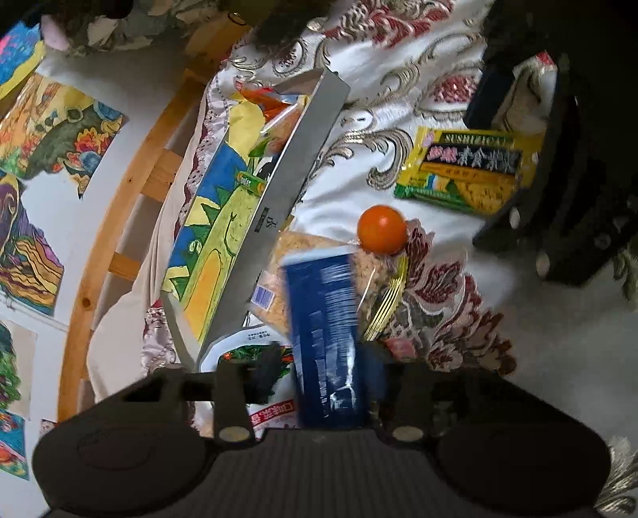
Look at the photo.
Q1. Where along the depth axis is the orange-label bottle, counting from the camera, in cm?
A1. This image doesn't seem to have an orange-label bottle in it.

